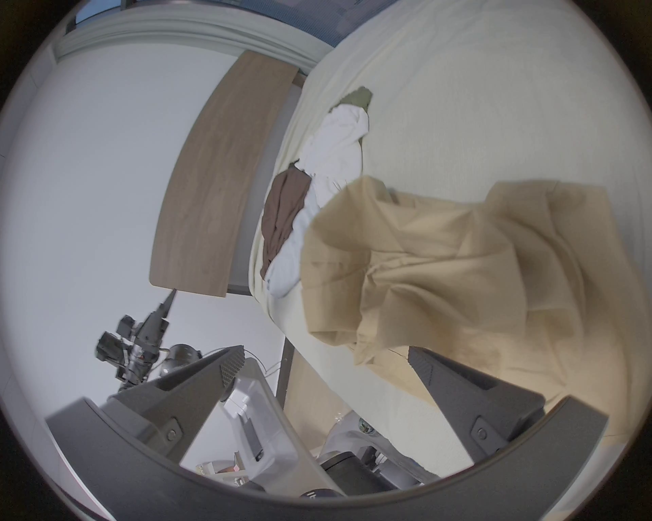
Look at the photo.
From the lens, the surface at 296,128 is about 67.7 centimeters away.
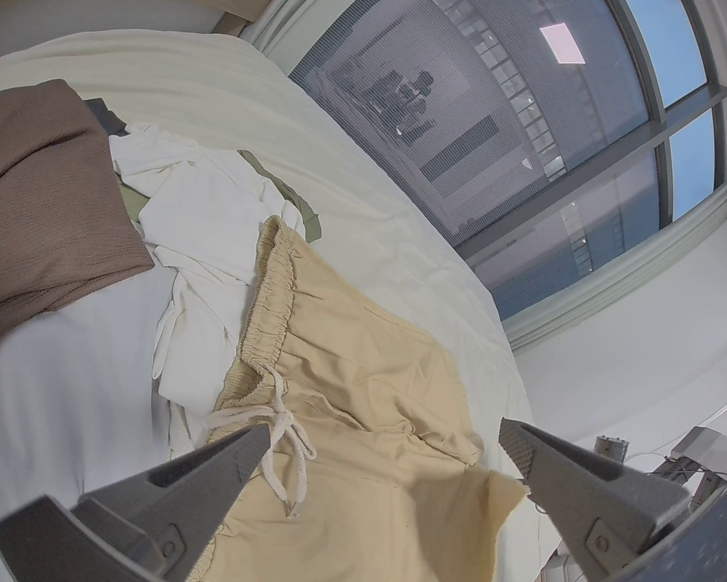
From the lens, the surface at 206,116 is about 31.4 centimeters away.
